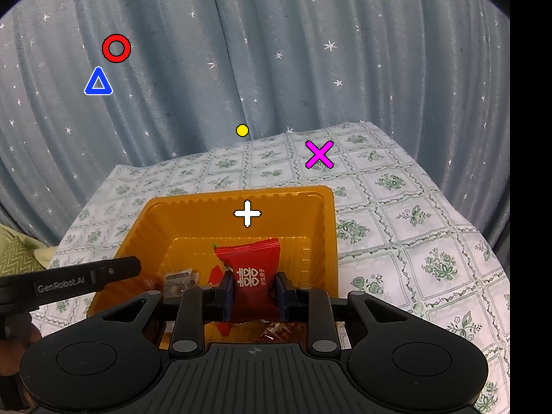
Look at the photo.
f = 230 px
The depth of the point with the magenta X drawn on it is 46.6cm.
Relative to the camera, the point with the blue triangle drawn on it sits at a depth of 48.3cm.
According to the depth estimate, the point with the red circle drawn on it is 43.0cm from the camera.
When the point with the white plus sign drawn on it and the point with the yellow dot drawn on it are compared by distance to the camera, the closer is the point with the white plus sign drawn on it.
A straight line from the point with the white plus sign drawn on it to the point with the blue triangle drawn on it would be 60.8cm long.
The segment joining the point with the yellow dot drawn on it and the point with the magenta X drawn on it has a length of 23.2cm.
